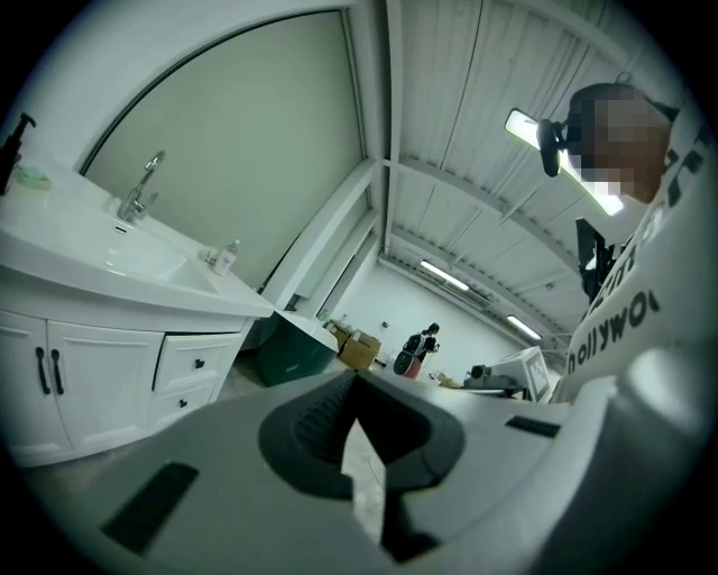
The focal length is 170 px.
(1) Of the surface at (x=390, y=142) and the surface at (x=306, y=340), which has the smaller depth?
Solution: the surface at (x=306, y=340)
(2) Check which of the surface at (x=318, y=271) and the surface at (x=377, y=235) is farther from the camera.
Solution: the surface at (x=377, y=235)
(3) At what distance from the camera does the surface at (x=467, y=301) appear?
Solution: 12 feet
(4) Estimate the distance that separates the surface at (x=467, y=301) and the surface at (x=377, y=235).
Solution: 9 feet
